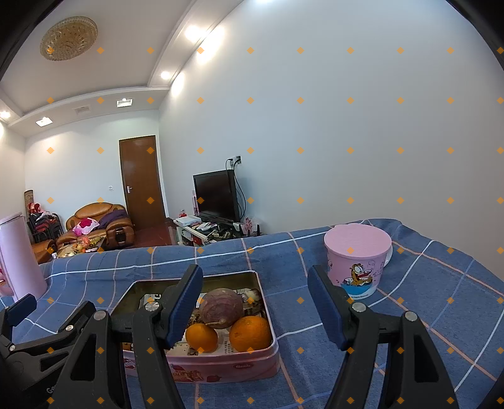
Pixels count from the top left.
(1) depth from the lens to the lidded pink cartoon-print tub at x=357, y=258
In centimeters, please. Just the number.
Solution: 20.7
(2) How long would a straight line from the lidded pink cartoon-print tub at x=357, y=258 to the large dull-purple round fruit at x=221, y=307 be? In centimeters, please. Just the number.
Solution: 17.0
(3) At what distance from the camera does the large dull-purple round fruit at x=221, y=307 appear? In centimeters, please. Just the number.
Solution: 17.9
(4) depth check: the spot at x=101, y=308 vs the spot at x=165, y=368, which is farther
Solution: spot at x=101, y=308
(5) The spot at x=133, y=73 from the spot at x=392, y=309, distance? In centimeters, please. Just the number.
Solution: 384.4
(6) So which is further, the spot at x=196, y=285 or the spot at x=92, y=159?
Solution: spot at x=92, y=159
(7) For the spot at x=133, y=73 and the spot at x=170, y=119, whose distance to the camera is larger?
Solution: spot at x=170, y=119
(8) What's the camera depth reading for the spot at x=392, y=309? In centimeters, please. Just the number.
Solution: 18.0
